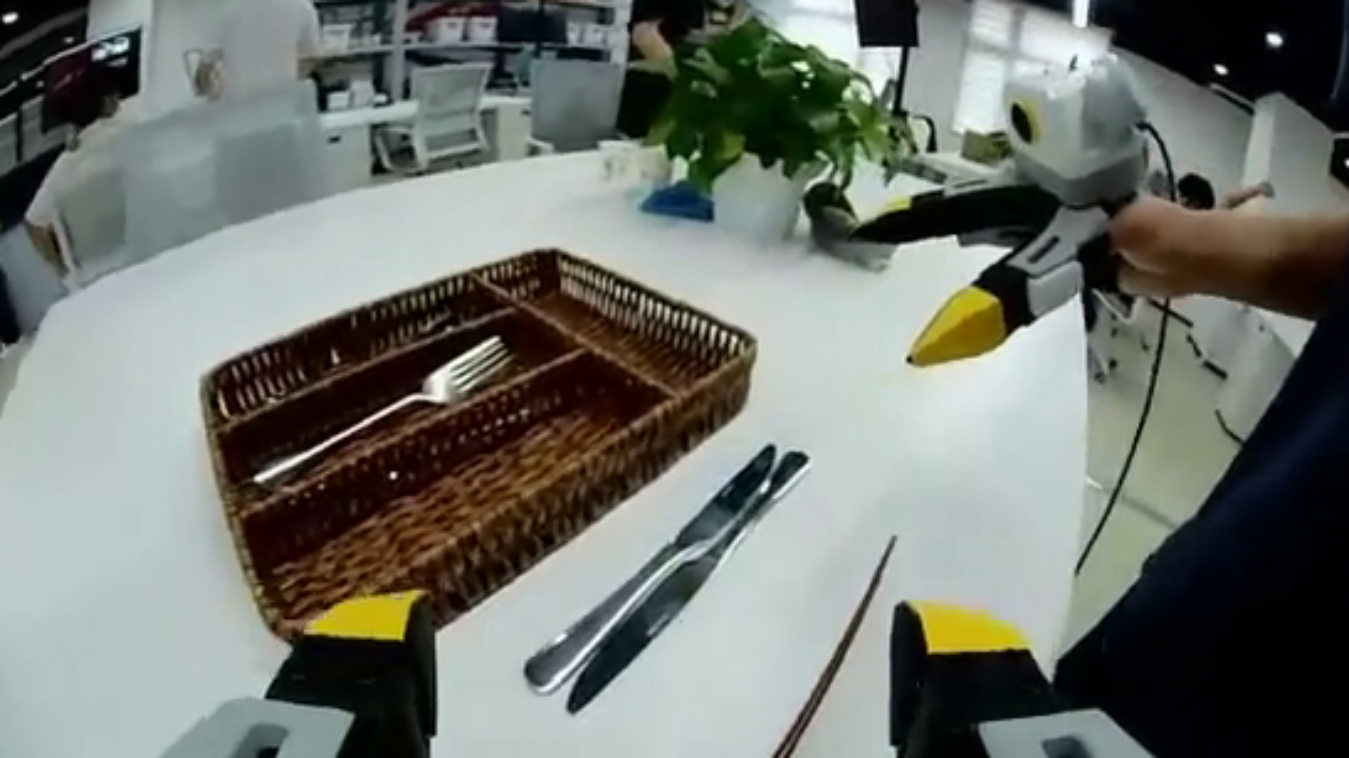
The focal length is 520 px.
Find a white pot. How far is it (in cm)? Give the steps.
Location: (757, 198)
Edge pixels: (716, 184), (798, 211)
Size in pixels = √((798 - 716)² + (211 - 184)²) = 86 px
True size ≈ 12.8 cm
Depth = focal length × true size / size in pixels = 520 × 12.8 / 86 = 77.4 cm
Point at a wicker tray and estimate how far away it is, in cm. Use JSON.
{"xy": [455, 499], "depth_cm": 27.2}
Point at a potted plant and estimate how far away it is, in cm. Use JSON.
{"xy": [769, 117], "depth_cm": 61.0}
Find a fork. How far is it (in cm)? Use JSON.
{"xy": [455, 379], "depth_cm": 35.0}
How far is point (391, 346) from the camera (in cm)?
39.0
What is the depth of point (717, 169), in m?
0.686
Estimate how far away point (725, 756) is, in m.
0.171
